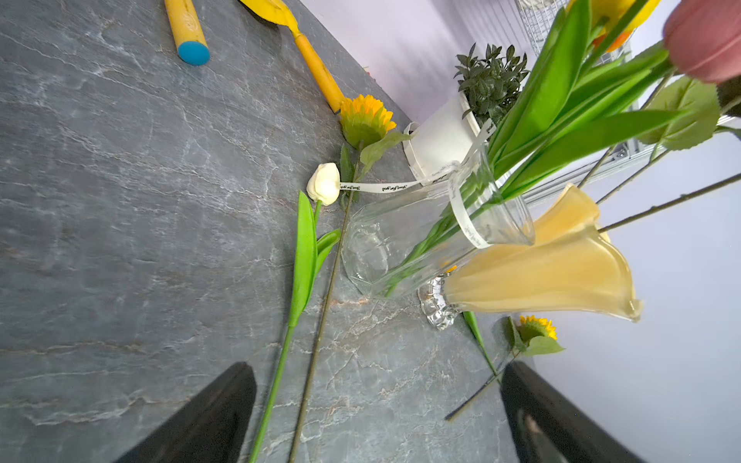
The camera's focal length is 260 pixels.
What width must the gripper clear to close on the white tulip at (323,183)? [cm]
3.4 cm.
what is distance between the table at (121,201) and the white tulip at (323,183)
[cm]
16.0 cm.
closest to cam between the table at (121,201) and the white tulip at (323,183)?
The table.
